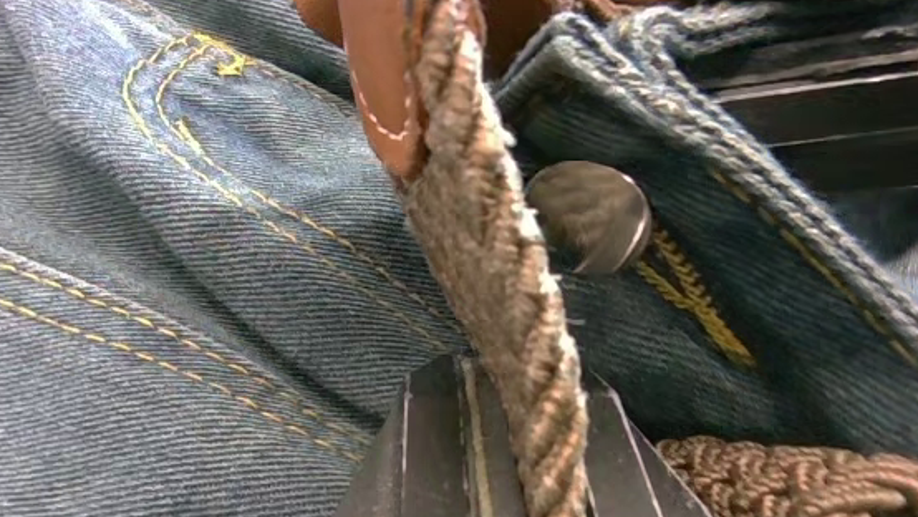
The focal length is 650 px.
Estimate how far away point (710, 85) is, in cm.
8.2
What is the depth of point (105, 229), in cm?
9.7
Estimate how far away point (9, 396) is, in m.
0.08
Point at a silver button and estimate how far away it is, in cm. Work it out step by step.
Location: (594, 214)
Edges: (567, 161), (621, 268)
Apparent size = √((621 − 567)² + (268 − 161)²) = 120 px
Real size ≈ 1.5 cm
Depth = focal length × real size / apparent size = 650 × 1.5 / 120 = 8.1 cm
